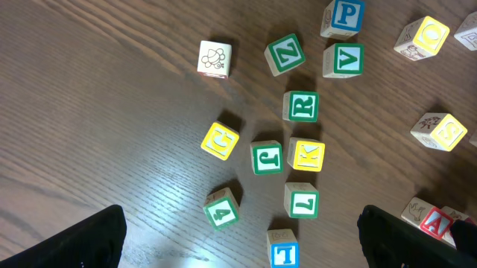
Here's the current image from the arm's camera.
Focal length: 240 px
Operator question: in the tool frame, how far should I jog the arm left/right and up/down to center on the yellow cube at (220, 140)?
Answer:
1.9 cm to the left, then 4.1 cm down
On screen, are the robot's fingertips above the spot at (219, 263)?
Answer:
yes
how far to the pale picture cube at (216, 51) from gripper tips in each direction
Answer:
2.3 cm to the left, then 4.1 cm up, then 17.7 cm forward
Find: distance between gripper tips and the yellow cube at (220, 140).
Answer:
15.4 cm
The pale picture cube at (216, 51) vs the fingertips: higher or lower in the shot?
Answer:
higher
